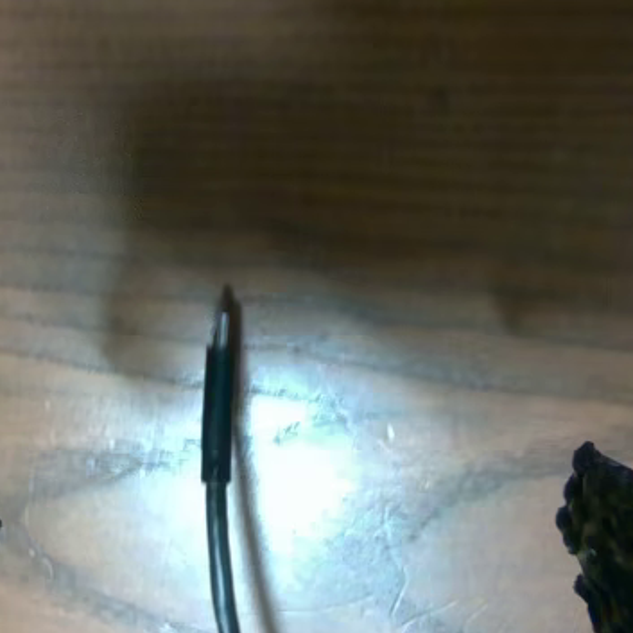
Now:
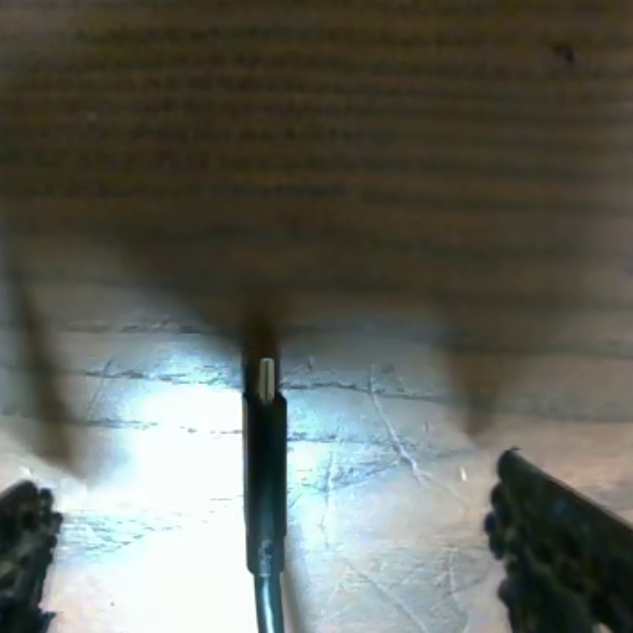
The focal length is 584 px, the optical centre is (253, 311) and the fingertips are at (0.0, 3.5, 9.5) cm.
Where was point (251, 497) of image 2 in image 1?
[206, 414]
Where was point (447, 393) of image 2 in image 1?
[372, 360]
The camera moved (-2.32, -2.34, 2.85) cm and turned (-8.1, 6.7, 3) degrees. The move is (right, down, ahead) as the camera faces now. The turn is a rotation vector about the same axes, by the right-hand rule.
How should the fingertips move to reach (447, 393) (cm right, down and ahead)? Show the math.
In image 1: (372, 360)
Lens distortion: small
With the camera's turn undone = (372, 360) rotated by (8.1, -6.7, -3) degrees = (302, 273)
Disparity in x = 302 - 447 = -145 px
Pixels from centre = 302 - 253 = 49 px
Depth = (focal length * move right - pixels from centre * move ahead) / disparity = (584 * (-2.32) - 49 * 2.85) / (-145) = (-1354.88 - 139.65) / (-145) = -1494.53 / (-145) = 10.3 cm
Right of the camera = (x - centre x) * depth / focal length = (447 - 253) * 10.3 / 584 = 3.4 cm
Down from the camera = (y - centre y) * depth / focal length = (393 - 311) * 10.3 / 584 = 1.4 cm
Offset = (right, down, depth) - fingertips = (3.4, 1.4, 10.3) - (0.0, 3.5, 9.5) = (3.4, -2.1, 0.8) cm
If I closed now, would that point be between the fingertips? no
